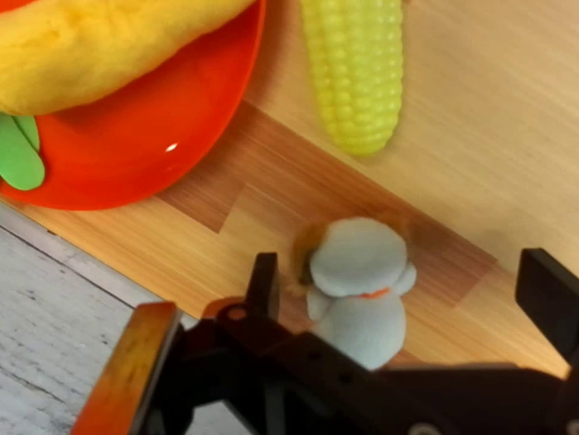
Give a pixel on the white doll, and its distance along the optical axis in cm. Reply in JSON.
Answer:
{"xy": [359, 259], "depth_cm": 15.9}

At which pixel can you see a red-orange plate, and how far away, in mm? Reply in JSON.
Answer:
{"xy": [138, 169], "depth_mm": 202}

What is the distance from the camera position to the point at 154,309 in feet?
0.369

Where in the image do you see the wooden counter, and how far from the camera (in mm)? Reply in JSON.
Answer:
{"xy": [500, 150], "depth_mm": 161}

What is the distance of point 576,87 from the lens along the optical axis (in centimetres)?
14.6

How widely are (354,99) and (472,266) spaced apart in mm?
87

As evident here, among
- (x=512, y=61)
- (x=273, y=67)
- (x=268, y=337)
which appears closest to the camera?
(x=268, y=337)

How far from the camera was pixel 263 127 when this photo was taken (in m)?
0.185

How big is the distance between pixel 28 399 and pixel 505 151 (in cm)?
19.7

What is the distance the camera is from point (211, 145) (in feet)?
0.587

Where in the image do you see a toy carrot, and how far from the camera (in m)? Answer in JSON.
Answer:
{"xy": [77, 54], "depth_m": 0.152}

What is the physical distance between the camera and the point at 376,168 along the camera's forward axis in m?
0.178

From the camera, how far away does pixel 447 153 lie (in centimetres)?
16.7

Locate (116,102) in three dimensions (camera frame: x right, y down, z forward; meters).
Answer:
(-0.073, -0.049, 0.195)

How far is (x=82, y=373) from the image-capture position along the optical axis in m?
0.185

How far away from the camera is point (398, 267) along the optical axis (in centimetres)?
16.1

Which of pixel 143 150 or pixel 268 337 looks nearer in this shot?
pixel 268 337

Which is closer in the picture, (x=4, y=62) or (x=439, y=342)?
(x=4, y=62)

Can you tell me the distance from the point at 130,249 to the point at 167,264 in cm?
2.0

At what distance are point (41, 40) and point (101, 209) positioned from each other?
91mm

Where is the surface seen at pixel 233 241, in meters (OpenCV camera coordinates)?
(-0.026, 0.011, 0.210)
